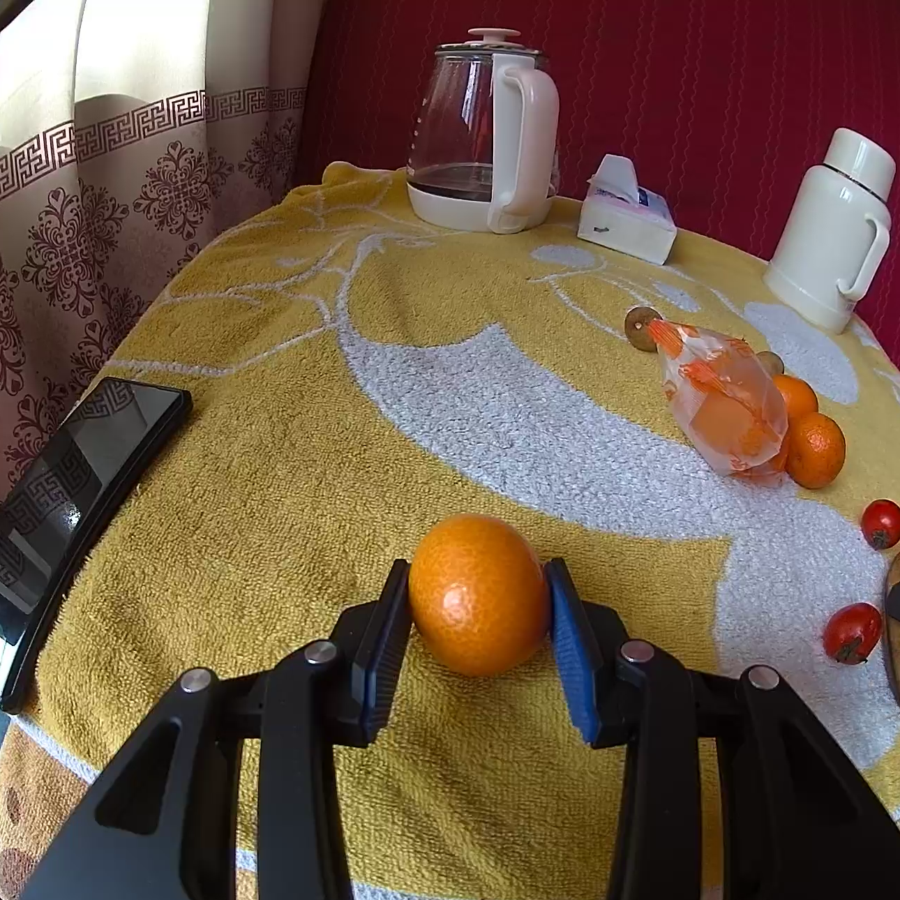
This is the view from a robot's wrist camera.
Side to side, the width of the orange @ (481, 605) is about 36 millimetres.
The orange @ (481, 605) sits 97 millimetres from the camera.
